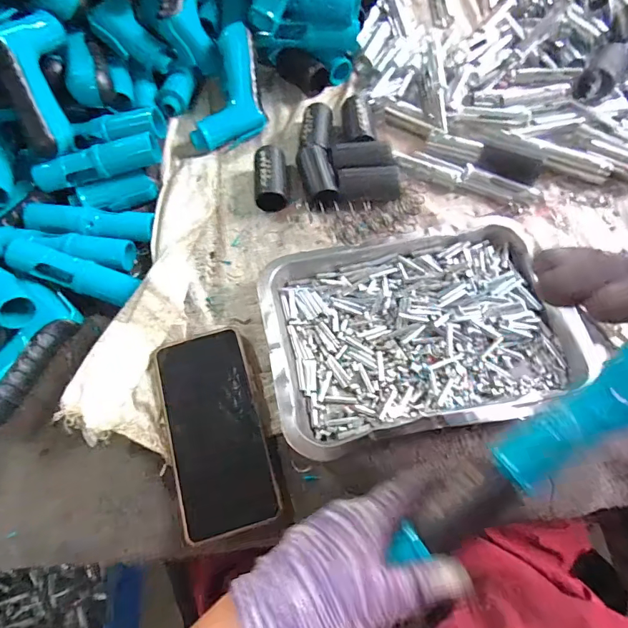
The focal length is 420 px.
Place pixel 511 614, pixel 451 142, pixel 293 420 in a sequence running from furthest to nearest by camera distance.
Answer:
pixel 451 142, pixel 293 420, pixel 511 614

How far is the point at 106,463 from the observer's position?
1.145ft

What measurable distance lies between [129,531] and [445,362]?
0.287 m

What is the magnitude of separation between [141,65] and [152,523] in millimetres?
466

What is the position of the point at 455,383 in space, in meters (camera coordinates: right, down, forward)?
(0.116, 0.057, 0.348)

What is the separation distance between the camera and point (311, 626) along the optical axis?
21.3cm

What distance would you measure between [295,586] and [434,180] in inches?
14.99

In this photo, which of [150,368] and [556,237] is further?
[556,237]

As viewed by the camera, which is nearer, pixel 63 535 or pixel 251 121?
pixel 63 535

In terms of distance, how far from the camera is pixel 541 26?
1.599ft

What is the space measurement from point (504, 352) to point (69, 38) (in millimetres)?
528

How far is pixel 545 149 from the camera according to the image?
0.437 meters

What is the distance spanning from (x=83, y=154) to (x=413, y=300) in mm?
346

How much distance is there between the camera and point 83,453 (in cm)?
35.0

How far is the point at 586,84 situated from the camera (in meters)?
0.453

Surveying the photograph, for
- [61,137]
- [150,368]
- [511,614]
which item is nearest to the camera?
[511,614]

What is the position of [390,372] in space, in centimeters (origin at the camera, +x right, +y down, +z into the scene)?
(6.6, 5.0, 36.0)

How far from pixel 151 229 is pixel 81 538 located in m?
0.276

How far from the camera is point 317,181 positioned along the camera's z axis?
16.47 inches

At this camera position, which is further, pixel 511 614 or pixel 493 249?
pixel 493 249

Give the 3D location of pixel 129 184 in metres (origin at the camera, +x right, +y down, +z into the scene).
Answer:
(-0.190, -0.133, 0.436)

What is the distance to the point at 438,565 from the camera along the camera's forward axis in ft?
0.767

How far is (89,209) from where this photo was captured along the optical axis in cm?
42.0
